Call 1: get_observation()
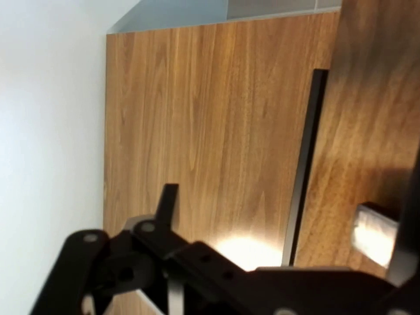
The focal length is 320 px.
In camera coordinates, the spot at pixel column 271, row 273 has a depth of 9.4 cm.
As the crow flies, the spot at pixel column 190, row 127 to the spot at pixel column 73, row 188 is 41.4 cm.
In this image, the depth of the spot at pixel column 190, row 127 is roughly 48.2 cm.
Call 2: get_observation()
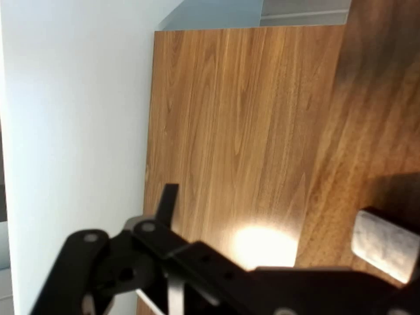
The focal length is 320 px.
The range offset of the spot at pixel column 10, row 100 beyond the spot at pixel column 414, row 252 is 57.4 cm.
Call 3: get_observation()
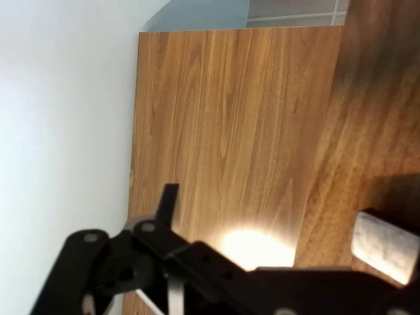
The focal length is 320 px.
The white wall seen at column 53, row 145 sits 72.5 cm from the camera.
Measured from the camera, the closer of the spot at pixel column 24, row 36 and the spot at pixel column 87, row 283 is the spot at pixel column 87, row 283.
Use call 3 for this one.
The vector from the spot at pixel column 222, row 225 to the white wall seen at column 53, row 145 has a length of 44.0 cm.
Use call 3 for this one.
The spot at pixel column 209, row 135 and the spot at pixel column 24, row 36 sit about 42.9 cm from each other.
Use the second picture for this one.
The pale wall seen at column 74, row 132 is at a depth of 75.1 cm.
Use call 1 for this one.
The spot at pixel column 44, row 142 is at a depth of 69.2 cm.
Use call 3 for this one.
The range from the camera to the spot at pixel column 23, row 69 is 65.2 cm.
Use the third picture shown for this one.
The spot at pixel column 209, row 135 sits 56.5 cm from the camera.
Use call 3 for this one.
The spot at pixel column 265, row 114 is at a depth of 45.9 cm.
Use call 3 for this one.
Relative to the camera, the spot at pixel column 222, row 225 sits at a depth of 55.5 cm.
